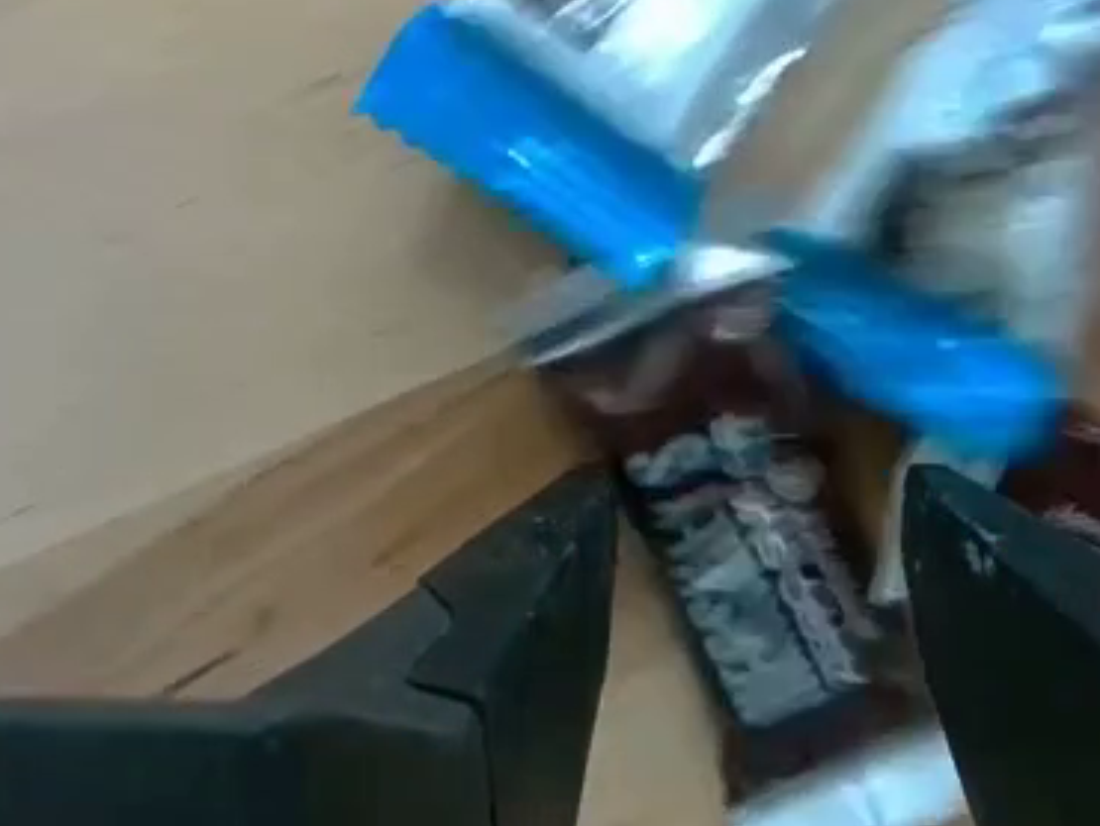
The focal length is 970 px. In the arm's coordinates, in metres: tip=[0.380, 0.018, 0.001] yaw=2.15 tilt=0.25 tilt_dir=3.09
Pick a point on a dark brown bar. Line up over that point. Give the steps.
Dark brown bar: pixel (750, 592)
Spot straight below the gripper: (770, 514)
Offset right in the picture ≈ -0.004 m
Offset up in the picture ≈ -0.007 m
Picture right, in the arm's axes = (cos(yaw), sin(yaw)) = (cos(2.15), sin(2.15)) = (-0.547, 0.837)
Picture up, in the arm's axes = (-sin(yaw), cos(yaw)) = (-0.837, -0.547)
Move = offset right × picture right + offset up × picture up = -0.004 × (-0.547, 0.837) + (-0.007) × (-0.837, -0.547) = (0.008, 0.000) m
Target = tip + move = (0.380, 0.018) + (0.008, 0.000) = (0.388, 0.018) m
Length of the move = √(0.008² + 0.000²) = 0.008 m
Lined up already (within 0.02 m)? 0.008 < 0.02, so yes
